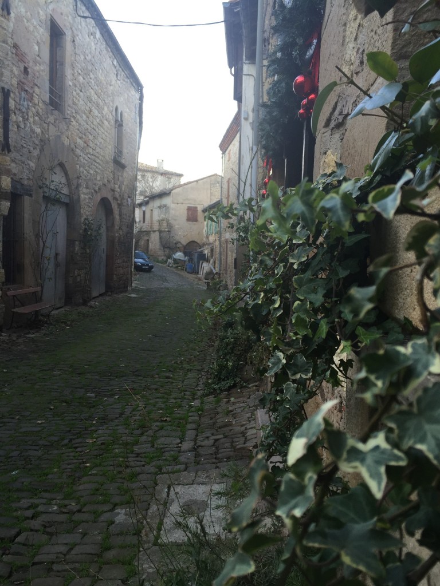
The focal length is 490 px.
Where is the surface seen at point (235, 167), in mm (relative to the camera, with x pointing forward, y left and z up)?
(19547, -605, 5015)

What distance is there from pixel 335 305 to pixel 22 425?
11.4ft

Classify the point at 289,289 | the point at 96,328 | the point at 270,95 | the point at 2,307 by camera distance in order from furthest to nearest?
1. the point at 96,328
2. the point at 2,307
3. the point at 270,95
4. the point at 289,289

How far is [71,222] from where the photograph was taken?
11.1 metres

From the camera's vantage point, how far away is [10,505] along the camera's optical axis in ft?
9.13

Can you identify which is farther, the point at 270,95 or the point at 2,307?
the point at 2,307

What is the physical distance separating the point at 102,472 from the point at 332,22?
3.04 m

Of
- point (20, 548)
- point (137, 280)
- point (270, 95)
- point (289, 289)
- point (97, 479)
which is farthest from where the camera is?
point (137, 280)

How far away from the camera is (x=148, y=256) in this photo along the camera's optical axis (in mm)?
39406

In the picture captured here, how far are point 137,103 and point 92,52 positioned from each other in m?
5.27

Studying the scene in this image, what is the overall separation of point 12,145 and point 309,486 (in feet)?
27.7

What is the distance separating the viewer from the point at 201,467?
131 inches

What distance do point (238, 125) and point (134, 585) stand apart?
689 inches

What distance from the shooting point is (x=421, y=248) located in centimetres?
65

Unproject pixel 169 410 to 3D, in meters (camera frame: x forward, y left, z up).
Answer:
(4.59, 0.47, -1.10)

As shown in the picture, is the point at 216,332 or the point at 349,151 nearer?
the point at 349,151

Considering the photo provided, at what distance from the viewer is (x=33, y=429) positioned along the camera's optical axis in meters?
3.97

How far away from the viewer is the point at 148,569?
2188 mm

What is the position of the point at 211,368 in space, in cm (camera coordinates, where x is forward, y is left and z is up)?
(605, 10, -94)

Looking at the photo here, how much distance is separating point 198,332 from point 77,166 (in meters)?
5.00

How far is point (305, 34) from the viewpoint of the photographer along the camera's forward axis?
3.95 m

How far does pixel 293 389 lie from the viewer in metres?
1.65

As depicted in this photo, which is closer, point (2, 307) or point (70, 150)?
point (2, 307)
